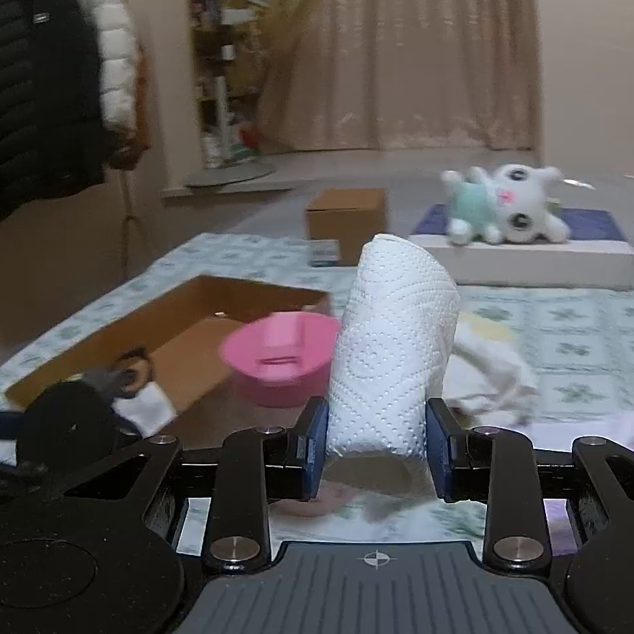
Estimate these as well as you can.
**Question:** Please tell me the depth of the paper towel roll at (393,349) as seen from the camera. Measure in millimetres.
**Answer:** 147 mm

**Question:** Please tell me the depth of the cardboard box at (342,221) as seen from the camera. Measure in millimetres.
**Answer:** 803 mm

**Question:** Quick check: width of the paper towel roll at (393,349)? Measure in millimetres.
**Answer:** 36 mm

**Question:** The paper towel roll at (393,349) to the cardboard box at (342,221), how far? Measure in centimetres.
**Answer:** 67.3 cm

